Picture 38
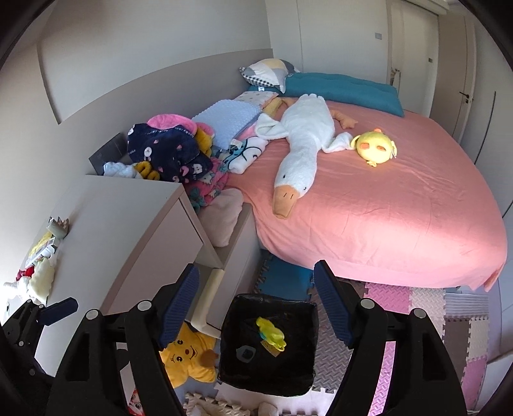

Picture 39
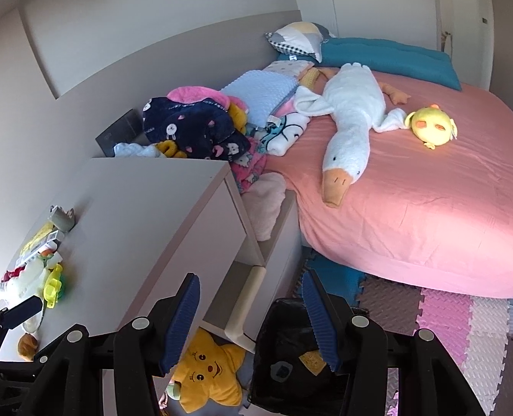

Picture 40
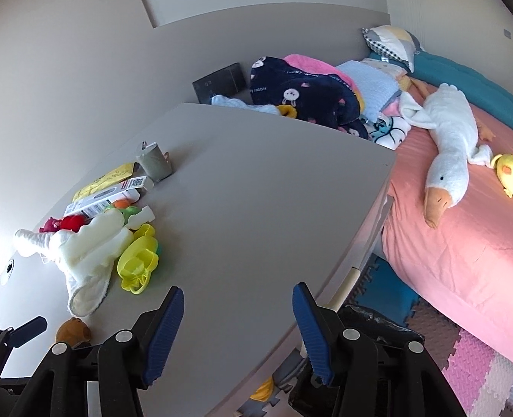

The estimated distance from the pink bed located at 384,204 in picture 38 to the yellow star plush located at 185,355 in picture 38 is 1005 millimeters.
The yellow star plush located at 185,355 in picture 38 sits 646 millimeters from the camera.
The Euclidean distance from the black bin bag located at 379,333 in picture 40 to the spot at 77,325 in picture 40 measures 816 millimeters.
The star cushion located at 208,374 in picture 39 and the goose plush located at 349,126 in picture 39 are 991 millimeters apart.
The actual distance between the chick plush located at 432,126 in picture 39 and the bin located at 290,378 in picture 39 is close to 1060 millimeters.
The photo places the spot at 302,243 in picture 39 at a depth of 943 millimeters.
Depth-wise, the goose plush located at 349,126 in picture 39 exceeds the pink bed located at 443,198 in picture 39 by 148 millimeters.
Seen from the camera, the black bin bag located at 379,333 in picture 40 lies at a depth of 623 millimeters.
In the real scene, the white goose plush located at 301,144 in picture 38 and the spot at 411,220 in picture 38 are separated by 525 millimeters, point to point.
